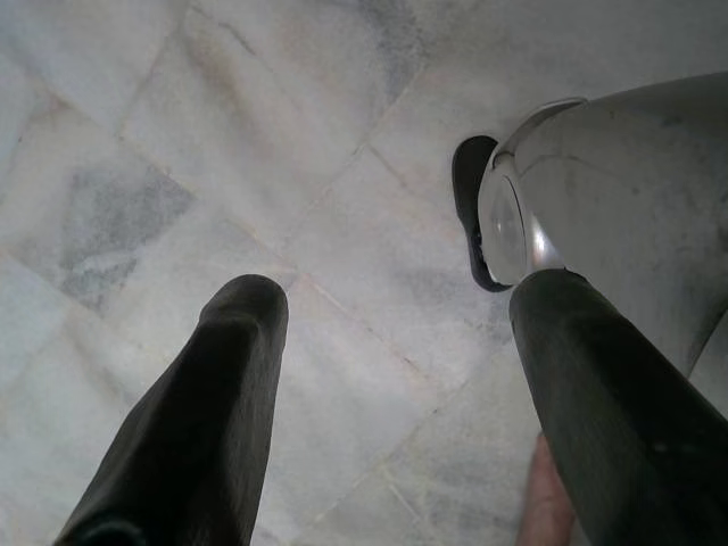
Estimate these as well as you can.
<question>Work out how much farther the point at 21,485 lies from the camera than the point at 418,215 does. A rough figure will do.</question>
<answer>18 cm.</answer>
<question>Need depth of the point at 413,76 from the camera. A rough figure will do.</question>
<answer>54 cm.</answer>
<question>The point at 102,191 is how far from the camera? A rough figure will do.</question>
<answer>62 cm.</answer>
<question>What is the distance between the camera and the point at 218,182? A rough figure will do.</question>
<answer>60 cm.</answer>
<question>Give me the depth of the point at 469,206. A rough figure will do.</question>
<answer>54 cm.</answer>
<question>How far does the point at 422,193 lie from the point of view of this shot? A rough figure will do.</question>
<answer>57 cm.</answer>
<question>Say how far the point at 413,76 is from the point at 422,193. A rough figure will do.</question>
<answer>14 cm.</answer>
